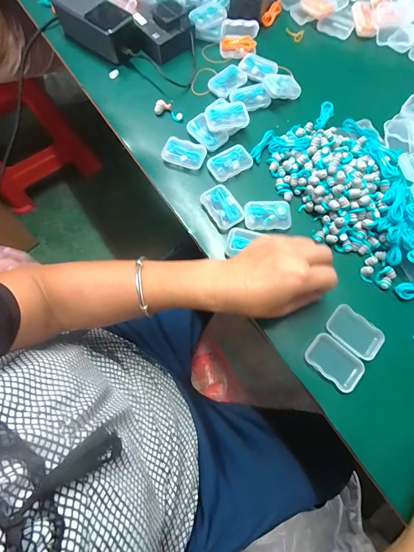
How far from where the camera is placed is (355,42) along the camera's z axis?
438 millimetres

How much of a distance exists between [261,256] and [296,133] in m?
0.21

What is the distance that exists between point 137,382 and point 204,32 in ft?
1.68

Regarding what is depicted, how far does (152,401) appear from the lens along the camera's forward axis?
1.202 ft

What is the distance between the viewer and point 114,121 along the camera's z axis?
0.41 m

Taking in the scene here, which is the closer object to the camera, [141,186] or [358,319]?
[358,319]

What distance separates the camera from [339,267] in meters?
0.35

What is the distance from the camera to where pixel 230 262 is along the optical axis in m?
0.29

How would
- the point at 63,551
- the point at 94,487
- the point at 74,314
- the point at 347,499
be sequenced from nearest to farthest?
the point at 63,551 < the point at 94,487 < the point at 74,314 < the point at 347,499

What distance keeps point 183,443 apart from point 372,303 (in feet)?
0.95

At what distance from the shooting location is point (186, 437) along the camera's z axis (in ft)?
1.28

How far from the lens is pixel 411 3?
0.43 meters

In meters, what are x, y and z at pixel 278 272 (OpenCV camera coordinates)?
(0.064, -0.004, 0.257)

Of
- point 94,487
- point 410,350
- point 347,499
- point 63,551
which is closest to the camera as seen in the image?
point 63,551

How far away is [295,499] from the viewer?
44.5 centimetres

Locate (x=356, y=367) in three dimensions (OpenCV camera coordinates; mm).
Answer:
(154, 92, 307)

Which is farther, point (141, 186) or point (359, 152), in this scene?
point (141, 186)

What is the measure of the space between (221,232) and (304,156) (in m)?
0.14

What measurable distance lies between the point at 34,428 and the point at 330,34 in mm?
642

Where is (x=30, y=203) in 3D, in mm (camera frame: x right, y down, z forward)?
(-726, -303, 1181)

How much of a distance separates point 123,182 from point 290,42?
3.136ft

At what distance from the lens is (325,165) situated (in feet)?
1.09

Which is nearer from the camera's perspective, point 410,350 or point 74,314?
point 74,314
